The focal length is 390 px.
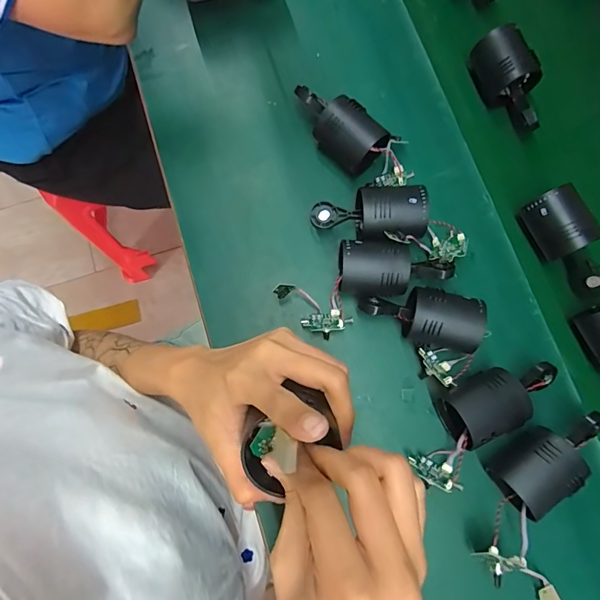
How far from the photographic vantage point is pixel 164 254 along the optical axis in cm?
121.4

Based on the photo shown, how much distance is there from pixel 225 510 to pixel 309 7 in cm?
60.3

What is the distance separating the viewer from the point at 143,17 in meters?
0.483

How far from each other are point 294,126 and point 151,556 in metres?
0.439

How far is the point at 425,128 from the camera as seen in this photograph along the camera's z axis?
0.464 meters

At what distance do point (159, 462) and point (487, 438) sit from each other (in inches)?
10.86

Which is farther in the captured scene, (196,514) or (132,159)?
(132,159)

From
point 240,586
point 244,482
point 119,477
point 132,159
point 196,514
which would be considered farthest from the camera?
point 132,159

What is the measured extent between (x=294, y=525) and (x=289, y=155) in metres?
0.392

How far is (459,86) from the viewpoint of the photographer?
22.65 inches

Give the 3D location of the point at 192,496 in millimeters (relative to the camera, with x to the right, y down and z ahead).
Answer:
(-81, 149, 293)

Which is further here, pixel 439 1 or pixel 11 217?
pixel 11 217

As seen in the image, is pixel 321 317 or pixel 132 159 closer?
pixel 321 317

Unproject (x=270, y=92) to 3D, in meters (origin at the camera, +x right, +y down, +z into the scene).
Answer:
(-0.037, -0.254, 0.474)

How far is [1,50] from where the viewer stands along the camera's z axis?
484 millimetres

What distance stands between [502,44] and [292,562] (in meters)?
0.531

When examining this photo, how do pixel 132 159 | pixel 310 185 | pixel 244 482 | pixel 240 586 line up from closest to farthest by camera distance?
pixel 244 482 < pixel 240 586 < pixel 310 185 < pixel 132 159

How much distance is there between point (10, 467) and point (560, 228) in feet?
1.602

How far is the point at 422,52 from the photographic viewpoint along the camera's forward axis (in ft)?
1.617

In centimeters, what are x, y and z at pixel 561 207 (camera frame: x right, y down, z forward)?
(26.8, -9.5, 39.7)

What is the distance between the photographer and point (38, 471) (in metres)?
0.212

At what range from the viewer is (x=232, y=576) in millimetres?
312

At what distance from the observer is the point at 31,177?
63.1 cm
